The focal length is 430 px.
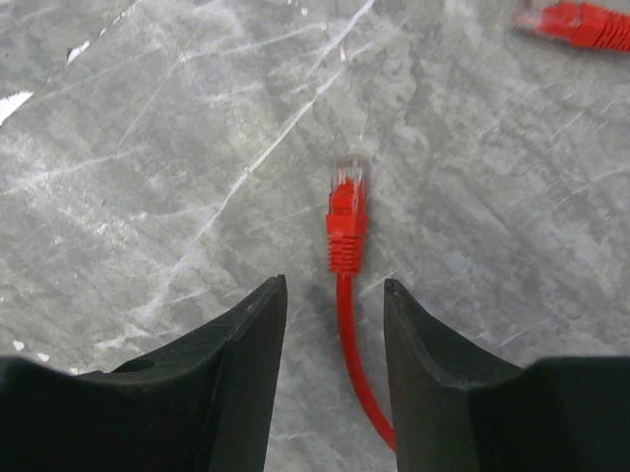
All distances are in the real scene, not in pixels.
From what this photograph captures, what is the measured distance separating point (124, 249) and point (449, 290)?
5.02 inches

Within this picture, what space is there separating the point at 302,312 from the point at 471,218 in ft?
0.24

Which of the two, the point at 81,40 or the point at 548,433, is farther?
the point at 81,40

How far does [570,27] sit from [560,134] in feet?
0.12

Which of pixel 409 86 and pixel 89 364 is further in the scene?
pixel 89 364

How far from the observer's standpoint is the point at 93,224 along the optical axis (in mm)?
172

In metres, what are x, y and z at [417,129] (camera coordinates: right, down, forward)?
(0.039, -0.040, 0.158)

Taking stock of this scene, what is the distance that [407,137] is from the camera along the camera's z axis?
159mm

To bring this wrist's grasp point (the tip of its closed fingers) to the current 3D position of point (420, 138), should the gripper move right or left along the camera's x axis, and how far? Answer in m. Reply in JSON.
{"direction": "right", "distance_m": 0.034}

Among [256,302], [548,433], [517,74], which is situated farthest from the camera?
[517,74]

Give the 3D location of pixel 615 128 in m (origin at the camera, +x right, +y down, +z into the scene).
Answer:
(0.114, -0.041, 0.152)

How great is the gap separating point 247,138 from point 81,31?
7.3cm

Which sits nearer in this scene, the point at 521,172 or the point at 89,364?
the point at 521,172

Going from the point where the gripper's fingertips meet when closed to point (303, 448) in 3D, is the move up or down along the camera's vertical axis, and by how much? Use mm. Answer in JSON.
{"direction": "down", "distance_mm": 69}

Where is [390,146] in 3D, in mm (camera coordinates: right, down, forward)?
(29, -34, 160)

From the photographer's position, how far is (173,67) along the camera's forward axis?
0.536ft

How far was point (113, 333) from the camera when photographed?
176 millimetres

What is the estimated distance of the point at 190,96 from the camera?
0.538 ft

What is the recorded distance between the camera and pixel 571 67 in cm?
15.1

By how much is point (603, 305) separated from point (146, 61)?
0.20 meters

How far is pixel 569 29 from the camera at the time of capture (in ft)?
0.46

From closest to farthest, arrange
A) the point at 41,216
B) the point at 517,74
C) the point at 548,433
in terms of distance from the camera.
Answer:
the point at 548,433 < the point at 517,74 < the point at 41,216

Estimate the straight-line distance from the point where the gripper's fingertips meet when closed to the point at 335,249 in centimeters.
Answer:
1.4

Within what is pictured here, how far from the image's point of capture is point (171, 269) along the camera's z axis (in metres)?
0.17

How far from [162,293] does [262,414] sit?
8.3 cm

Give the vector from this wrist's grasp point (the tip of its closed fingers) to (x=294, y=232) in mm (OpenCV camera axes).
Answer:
(-14, -19, 17)

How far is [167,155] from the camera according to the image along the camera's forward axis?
0.17 meters
